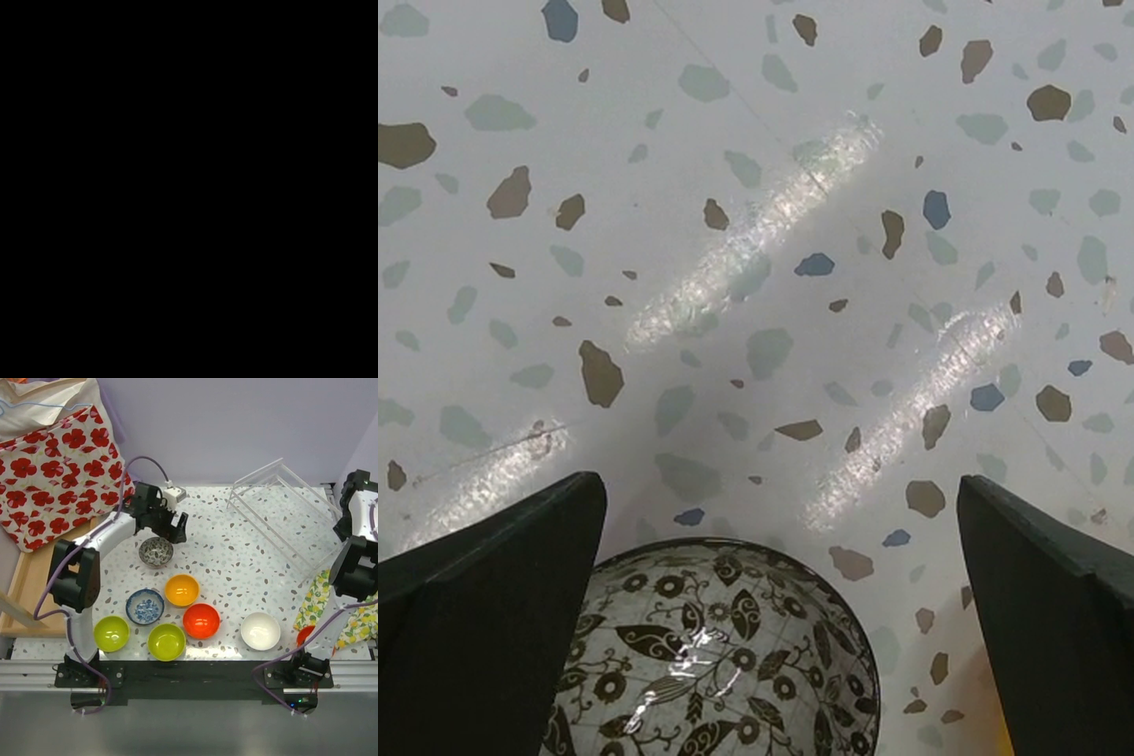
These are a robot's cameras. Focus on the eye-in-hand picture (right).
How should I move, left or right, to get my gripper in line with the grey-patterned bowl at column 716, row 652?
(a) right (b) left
(b)
